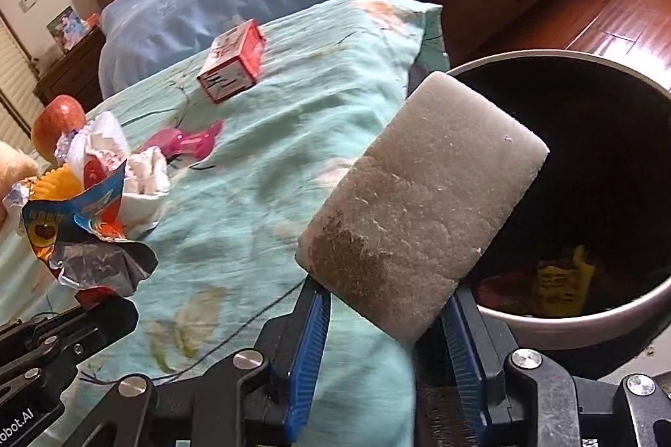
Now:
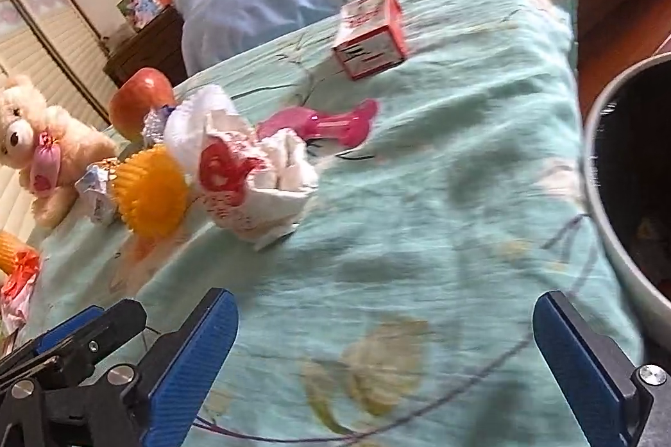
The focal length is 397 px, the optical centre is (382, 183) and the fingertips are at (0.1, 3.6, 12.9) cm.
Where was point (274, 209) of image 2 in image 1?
[135, 209]
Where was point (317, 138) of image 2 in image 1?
[180, 153]
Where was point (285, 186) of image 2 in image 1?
[146, 191]
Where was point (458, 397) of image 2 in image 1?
[232, 339]
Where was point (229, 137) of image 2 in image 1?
[101, 155]
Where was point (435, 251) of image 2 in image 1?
[239, 235]
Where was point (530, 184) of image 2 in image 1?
[311, 180]
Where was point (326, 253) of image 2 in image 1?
[172, 242]
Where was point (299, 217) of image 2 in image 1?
[157, 216]
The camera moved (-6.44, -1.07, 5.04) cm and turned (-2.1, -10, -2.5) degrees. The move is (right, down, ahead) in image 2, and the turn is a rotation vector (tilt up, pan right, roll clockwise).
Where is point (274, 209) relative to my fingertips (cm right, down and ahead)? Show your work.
In image 1: (135, 209)
Lens distortion: too large to triangulate
Depth by eye ≈ 18.9 cm
Right of the camera ≈ -5.3 cm
Down from the camera ≈ 1.3 cm
From the fingertips = (right, down, depth) − fingertips = (-5.3, 1.3, 18.9) − (0.1, 3.6, 12.9) = (-5.4, -2.3, 6.0) cm
Between the fingers? no
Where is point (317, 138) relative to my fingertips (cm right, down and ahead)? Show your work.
In image 1: (180, 153)
Lens distortion: too large to triangulate
Depth by eye ≈ 25.1 cm
Right of the camera = (x − centre x) × depth / focal length = (317 − 382) × 25.1 / 397 = -4.1 cm
Down from the camera = (y − centre y) × depth / focal length = (138 − 183) × 25.1 / 397 = -2.8 cm
From the fingertips = (right, down, depth) − fingertips = (-4.1, -2.8, 25.1) − (0.1, 3.6, 12.9) = (-4.2, -6.4, 12.2) cm
Between the fingers? no
